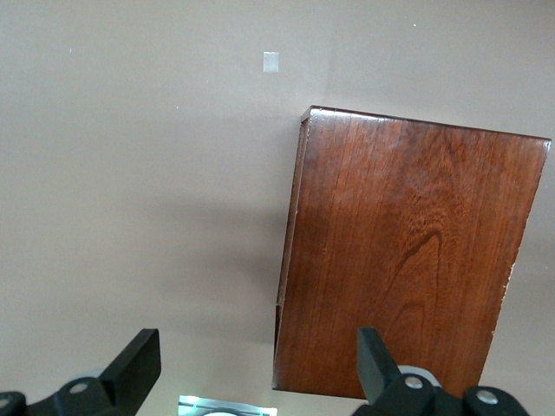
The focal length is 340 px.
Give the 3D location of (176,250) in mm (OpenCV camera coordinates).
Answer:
(-185, 68, 597)

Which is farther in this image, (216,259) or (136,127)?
(216,259)

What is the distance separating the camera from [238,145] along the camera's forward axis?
55.7 cm

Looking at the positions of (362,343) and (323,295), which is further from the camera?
(323,295)

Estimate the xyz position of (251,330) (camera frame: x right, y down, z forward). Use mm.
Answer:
(-53, 224, 632)

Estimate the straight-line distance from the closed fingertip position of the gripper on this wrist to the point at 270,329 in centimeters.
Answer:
49.3

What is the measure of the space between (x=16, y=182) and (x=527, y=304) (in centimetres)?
94.2

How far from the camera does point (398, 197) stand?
0.363 m

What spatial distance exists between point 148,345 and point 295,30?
513 mm

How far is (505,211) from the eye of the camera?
366mm

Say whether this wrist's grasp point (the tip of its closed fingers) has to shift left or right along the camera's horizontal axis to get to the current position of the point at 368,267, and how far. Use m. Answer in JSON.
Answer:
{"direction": "right", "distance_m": 0.110}

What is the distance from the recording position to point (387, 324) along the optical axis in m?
0.398

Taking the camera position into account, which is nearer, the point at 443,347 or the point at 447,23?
the point at 443,347

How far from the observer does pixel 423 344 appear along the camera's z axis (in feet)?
1.324

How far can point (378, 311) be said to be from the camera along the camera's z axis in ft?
1.293

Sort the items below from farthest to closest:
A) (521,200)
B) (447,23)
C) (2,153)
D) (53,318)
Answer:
(53,318) → (2,153) → (447,23) → (521,200)

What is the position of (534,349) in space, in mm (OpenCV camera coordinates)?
(488, 265, 640)

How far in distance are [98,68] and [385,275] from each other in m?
0.530

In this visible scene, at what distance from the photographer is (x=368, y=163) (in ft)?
1.166

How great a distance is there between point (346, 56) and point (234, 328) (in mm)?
511

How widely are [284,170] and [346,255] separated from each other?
9.13 inches

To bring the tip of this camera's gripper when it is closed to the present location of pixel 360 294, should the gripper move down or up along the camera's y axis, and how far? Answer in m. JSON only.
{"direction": "down", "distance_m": 0.033}

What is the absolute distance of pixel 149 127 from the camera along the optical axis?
55.1 centimetres

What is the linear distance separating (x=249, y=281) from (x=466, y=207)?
0.380 m

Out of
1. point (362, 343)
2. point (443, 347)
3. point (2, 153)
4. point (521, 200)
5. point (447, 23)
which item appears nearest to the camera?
point (362, 343)

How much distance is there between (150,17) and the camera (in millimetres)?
515

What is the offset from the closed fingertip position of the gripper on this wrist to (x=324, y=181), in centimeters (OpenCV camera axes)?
(5.8, -9.5, 19.6)
